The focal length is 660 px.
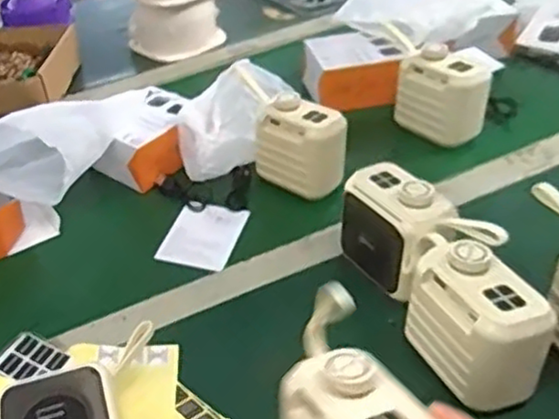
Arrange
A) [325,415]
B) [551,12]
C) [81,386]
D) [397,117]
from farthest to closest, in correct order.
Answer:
[551,12] → [397,117] → [81,386] → [325,415]

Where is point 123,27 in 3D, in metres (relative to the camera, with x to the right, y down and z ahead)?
(-0.269, -0.318, 1.114)

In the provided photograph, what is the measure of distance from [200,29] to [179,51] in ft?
0.160

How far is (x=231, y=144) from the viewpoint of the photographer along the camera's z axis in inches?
29.84

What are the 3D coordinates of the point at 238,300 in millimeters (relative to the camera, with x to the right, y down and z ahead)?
(-39, 81, 606)

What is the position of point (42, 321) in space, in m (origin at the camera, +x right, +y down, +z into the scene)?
(-0.252, 0.122, 0.675)

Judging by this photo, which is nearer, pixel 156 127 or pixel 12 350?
pixel 12 350

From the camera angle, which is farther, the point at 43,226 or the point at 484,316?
the point at 43,226

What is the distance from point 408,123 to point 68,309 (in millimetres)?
452

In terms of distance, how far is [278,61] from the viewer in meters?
1.015

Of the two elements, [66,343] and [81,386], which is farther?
[66,343]

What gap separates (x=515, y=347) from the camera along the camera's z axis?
494mm

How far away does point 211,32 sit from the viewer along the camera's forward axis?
106.2cm

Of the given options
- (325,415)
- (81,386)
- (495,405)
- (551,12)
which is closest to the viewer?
(325,415)

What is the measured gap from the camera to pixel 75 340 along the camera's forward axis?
56.6 cm

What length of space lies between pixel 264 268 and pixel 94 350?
17.9cm

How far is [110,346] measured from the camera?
55.7 cm

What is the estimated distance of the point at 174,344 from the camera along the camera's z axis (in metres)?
0.564

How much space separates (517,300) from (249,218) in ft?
0.954

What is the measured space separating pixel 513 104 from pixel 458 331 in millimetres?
452

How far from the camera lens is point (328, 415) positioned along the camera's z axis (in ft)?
1.170

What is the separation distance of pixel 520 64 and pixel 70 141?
633mm

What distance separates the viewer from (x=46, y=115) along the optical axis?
670mm
